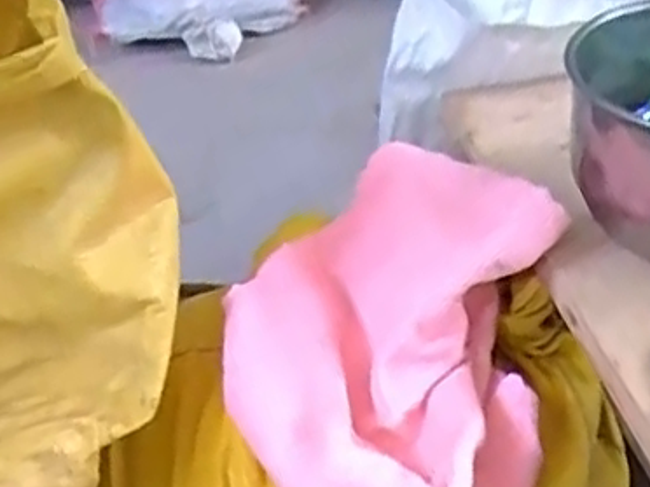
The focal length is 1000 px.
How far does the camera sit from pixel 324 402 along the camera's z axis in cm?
49.6

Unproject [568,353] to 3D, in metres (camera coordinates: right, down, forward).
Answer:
(0.142, 0.064, 0.573)

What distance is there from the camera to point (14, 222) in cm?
50.6

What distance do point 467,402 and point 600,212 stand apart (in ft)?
0.41

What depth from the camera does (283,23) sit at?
247.2cm

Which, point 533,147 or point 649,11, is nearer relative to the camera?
point 649,11

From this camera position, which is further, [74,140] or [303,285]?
[303,285]

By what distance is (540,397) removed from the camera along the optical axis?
51.2 cm

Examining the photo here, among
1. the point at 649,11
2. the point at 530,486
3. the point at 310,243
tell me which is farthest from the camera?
the point at 310,243

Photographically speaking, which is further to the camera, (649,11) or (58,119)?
(649,11)

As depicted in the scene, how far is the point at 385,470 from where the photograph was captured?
1.485 feet

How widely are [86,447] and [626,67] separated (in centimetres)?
36.9

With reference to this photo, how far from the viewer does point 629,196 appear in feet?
1.68

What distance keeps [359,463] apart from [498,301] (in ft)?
0.45

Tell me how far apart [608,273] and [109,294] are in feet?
0.82

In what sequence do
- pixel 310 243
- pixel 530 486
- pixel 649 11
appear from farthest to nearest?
pixel 310 243 → pixel 649 11 → pixel 530 486

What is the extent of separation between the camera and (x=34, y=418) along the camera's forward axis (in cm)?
46.8

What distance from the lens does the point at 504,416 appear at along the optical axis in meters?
0.48

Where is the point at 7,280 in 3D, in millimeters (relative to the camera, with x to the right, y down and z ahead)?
(-148, 17, 486)

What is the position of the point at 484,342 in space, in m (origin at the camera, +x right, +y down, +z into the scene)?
(0.086, 0.054, 0.533)

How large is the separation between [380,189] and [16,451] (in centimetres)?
25.9

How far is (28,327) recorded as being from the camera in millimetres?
506

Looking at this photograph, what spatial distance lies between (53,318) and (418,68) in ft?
1.05
